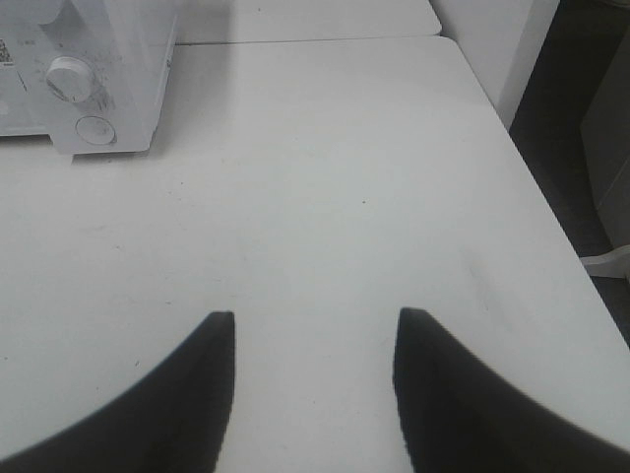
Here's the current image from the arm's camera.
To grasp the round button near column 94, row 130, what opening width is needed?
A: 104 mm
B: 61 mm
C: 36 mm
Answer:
C: 36 mm
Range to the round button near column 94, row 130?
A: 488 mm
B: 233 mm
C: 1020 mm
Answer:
A: 488 mm
